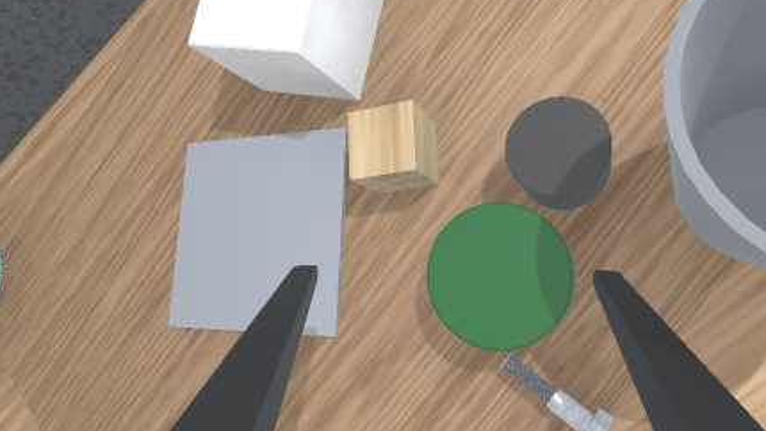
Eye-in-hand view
Is the pointing axis of your fingers within 2 centimetres of the cylinder @ (560, 152)?
(1) Yes (2) No
Answer:
2
How far from the camera would you say the bolt @ (563, 405) is?
(1) 29 centimetres (2) 49 centimetres (3) 17 centimetres (4) 10 centimetres
Answer:
3
Up-down offset from the TCP line to the bolt @ (563, 405), per the wrist camera?
(1) down: 5 centimetres (2) up: 5 centimetres
Answer:
1
